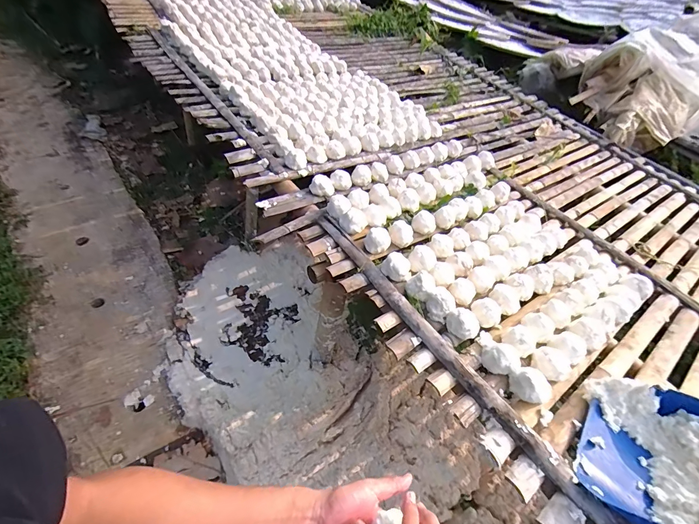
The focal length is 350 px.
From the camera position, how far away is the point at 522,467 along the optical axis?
0.640 meters

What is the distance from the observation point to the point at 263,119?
124.5 cm

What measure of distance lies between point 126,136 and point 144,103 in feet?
0.833

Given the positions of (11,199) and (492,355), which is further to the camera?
(11,199)

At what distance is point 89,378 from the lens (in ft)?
4.372

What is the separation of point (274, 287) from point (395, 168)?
0.875 m

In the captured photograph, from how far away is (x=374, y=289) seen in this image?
874mm

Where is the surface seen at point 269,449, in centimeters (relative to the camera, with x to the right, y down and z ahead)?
(-27.1, 63.2, 118.0)

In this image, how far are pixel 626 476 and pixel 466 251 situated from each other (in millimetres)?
581

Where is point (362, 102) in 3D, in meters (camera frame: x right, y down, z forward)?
(0.056, -0.694, 1.525)

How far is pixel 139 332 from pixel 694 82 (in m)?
3.118

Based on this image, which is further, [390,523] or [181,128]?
[181,128]

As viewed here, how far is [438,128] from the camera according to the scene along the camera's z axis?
150.1 cm

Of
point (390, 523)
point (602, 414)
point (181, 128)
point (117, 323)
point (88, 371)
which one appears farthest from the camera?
point (181, 128)

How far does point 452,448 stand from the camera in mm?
1187

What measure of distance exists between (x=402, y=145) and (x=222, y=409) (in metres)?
1.233

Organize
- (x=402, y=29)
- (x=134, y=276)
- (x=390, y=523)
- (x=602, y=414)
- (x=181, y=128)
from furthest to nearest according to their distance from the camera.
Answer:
1. (x=402, y=29)
2. (x=181, y=128)
3. (x=134, y=276)
4. (x=602, y=414)
5. (x=390, y=523)

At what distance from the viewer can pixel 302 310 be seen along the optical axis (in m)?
1.684

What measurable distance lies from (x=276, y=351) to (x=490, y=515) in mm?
980

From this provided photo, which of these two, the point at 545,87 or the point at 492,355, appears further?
the point at 545,87

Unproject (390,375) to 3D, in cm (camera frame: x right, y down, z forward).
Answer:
(15.8, 43.6, 133.9)

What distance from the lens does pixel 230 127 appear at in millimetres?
1237

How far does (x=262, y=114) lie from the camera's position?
1.314m
